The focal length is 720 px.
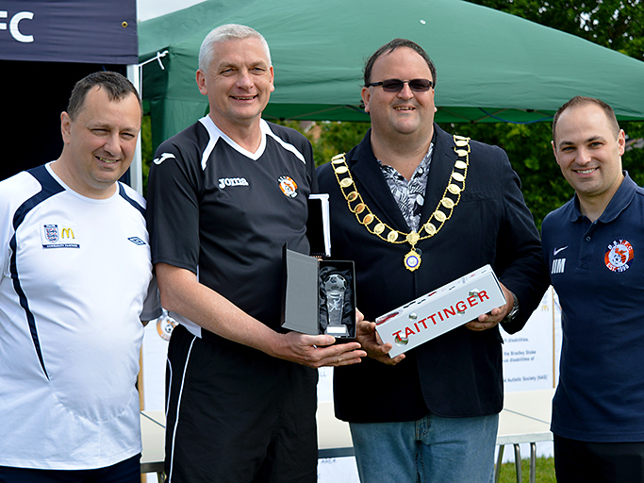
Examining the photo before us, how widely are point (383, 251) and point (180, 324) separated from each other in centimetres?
72

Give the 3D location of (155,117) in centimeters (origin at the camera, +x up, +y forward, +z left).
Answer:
(83, 481, 112)

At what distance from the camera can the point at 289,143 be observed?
7.95ft

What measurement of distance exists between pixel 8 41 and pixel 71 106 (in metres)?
1.19

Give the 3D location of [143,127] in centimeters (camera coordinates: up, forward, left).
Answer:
(241, 1523, 378)

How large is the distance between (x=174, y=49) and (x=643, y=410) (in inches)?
141

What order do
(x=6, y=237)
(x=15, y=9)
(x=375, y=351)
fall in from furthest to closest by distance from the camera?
1. (x=15, y=9)
2. (x=375, y=351)
3. (x=6, y=237)

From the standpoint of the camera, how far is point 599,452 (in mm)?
2233

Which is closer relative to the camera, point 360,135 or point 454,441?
point 454,441

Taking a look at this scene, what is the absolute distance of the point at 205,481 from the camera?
2.11m

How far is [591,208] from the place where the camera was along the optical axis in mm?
2412

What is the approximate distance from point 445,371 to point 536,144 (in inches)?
392

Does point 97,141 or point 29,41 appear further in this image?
point 29,41

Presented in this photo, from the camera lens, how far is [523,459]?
5.51m

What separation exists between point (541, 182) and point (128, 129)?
10.8 meters

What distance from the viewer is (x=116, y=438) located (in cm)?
208

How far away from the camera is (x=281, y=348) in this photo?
207cm

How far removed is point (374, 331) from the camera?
236 cm

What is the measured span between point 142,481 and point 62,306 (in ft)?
6.04

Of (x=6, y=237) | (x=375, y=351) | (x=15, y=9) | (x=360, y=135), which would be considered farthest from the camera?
(x=360, y=135)

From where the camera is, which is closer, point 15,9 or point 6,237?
point 6,237

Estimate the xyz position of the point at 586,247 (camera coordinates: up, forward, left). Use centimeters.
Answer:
(-2, 235, -87)

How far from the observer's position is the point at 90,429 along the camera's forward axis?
202 centimetres
